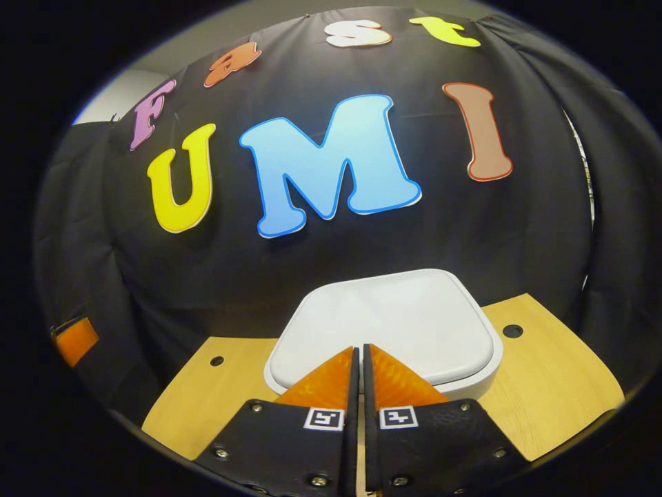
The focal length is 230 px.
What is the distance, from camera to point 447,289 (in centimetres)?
21.5

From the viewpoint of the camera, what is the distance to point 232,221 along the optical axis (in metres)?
0.497

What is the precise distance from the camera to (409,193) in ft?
1.331

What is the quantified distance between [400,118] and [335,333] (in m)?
0.459

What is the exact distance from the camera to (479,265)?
457mm

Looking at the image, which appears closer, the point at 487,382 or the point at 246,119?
the point at 487,382

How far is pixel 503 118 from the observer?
0.323m

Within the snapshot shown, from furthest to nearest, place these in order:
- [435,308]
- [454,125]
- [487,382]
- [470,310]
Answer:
[454,125] → [435,308] → [470,310] → [487,382]

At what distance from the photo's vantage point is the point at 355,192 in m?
0.421

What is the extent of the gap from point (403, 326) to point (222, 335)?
69.8 cm

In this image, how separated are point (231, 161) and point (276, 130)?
0.138 metres

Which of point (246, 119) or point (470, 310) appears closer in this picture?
point (470, 310)

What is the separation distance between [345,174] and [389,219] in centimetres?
13.6

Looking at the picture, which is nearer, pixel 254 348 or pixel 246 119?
pixel 246 119

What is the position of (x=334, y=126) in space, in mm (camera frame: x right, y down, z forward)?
(-1, -286, 396)

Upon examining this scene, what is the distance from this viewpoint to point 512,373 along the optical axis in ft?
0.841

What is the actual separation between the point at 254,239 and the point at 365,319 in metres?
0.378

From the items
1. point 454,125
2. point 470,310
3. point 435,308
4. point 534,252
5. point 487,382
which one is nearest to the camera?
point 487,382

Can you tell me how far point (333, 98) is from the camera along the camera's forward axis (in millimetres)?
383

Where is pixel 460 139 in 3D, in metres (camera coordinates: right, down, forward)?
(0.269, -0.275, 0.365)

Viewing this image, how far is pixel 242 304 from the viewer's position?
57.6 centimetres

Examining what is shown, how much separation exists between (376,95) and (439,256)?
0.438 m

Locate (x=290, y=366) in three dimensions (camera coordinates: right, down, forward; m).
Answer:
(-0.036, 0.107, 0.154)
